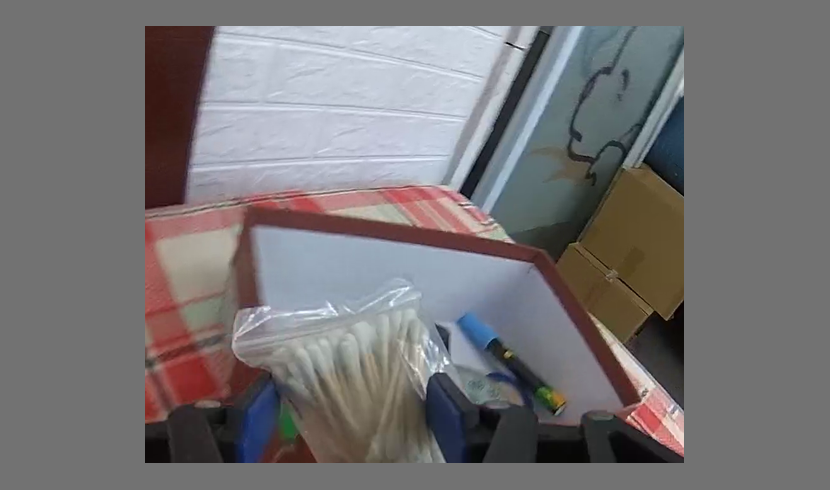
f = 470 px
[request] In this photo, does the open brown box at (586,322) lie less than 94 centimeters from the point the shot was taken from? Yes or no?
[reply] yes
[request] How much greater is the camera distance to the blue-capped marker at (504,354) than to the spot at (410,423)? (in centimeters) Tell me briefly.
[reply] About 28.9 centimeters.
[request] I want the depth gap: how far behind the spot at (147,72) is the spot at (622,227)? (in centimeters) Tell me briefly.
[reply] Roughly 93.2 centimeters farther from the camera.
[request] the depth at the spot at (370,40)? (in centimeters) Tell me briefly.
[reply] About 52.4 centimeters from the camera.
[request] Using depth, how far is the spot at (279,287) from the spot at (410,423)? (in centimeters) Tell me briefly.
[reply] It comes to 23.3 centimeters.
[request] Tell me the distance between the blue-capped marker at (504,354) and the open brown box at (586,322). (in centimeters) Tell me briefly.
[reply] That's roughly 8.4 centimeters.
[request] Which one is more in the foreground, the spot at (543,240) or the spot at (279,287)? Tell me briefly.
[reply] I'd say the spot at (279,287).
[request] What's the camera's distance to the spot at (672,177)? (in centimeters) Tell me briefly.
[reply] Maybe 140.5 centimeters.
